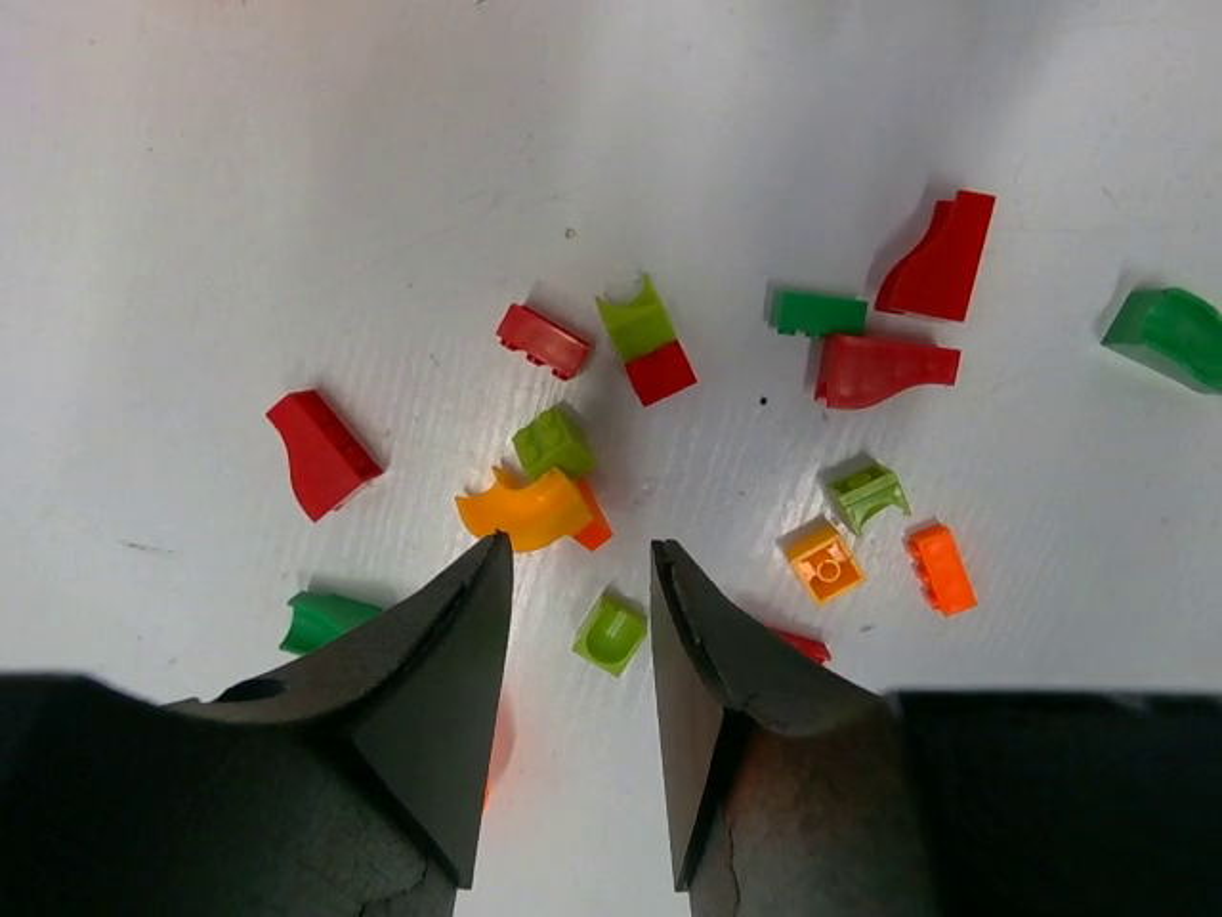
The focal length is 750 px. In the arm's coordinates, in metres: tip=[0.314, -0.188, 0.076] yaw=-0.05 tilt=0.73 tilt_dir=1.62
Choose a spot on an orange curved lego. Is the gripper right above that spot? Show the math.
Orange curved lego: pixel (545, 511)
Spot straight below the gripper: (609, 488)
Error right in the image ≈ -0.016 m
Error up in the image ≈ -0.003 m
Image right, in the arm's axes = (cos(yaw), sin(yaw)) = (cos(-0.05), sin(-0.05)) = (0.999, -0.050)
Image up, in the arm's axes = (-sin(yaw), cos(yaw)) = (0.050, 0.999)
Move = error right × image right + error up × image up = -0.016 × (0.999, -0.050) + (-0.003) × (0.050, 0.999) = (-0.016, -0.002) m
Goal = tip + move = (0.314, -0.188) + (-0.016, -0.002) = (0.298, -0.190) m
Length of the move = √((-0.016)² + (-0.002)²) = 0.016 m
Lined up (within 0.02 m)? 0.016 < 0.02, so yes
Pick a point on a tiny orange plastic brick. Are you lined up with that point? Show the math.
Tiny orange plastic brick: pixel (825, 564)
Spot straight below the gripper: (609, 488)
Error right in the image ≈ 0.062 m
Error up in the image ≈ -0.020 m
Image right, in the arm's axes = (cos(yaw), sin(yaw)) = (cos(-0.05), sin(-0.05)) = (0.999, -0.050)
Image up, in the arm's axes = (-sin(yaw), cos(yaw)) = (0.050, 0.999)
Move = error right × image right + error up × image up = 0.062 × (0.999, -0.050) + (-0.020) × (0.050, 0.999) = (0.061, -0.023) m
Goal = tip + move = (0.314, -0.188) + (0.061, -0.023) = (0.375, -0.211) m
Length of the move = √(0.061² + (-0.023)²) = 0.065 m
Lined up (within 0.02 m)? 0.065 ≥ 0.02, so no
